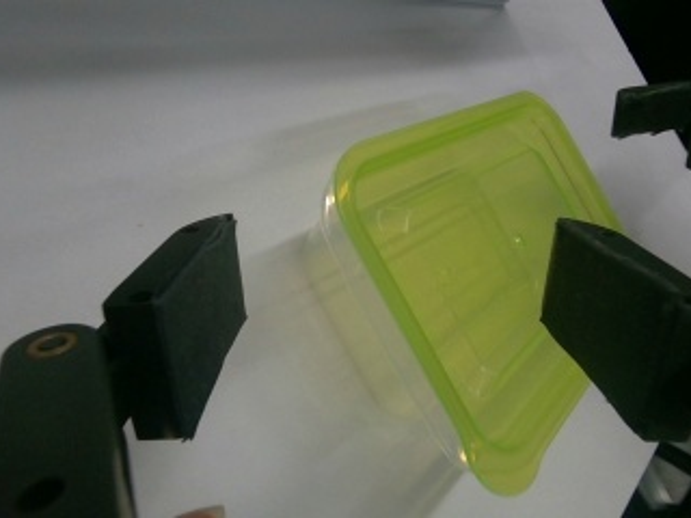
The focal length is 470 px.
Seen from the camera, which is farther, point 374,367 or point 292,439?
point 374,367

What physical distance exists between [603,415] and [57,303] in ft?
0.852

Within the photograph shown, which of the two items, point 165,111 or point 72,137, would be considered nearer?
point 72,137

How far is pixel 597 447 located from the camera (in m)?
0.236

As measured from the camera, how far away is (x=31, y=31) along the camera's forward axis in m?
0.152

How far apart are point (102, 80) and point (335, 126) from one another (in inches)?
3.67

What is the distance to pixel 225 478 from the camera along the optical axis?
0.138 meters

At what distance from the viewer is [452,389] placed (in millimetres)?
134

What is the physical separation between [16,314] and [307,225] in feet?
0.319

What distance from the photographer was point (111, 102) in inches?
6.24

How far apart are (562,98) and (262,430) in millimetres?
330

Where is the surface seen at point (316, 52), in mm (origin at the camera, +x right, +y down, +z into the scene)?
(-14, -97, 221)

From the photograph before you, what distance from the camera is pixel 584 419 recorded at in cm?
23.8

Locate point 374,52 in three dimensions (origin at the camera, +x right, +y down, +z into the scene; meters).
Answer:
(0.015, -0.108, 0.245)

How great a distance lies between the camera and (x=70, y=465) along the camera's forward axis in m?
0.051

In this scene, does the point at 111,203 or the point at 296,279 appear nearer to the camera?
the point at 111,203

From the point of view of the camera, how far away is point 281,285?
0.557ft

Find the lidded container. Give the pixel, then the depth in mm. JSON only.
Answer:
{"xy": [465, 292], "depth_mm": 218}
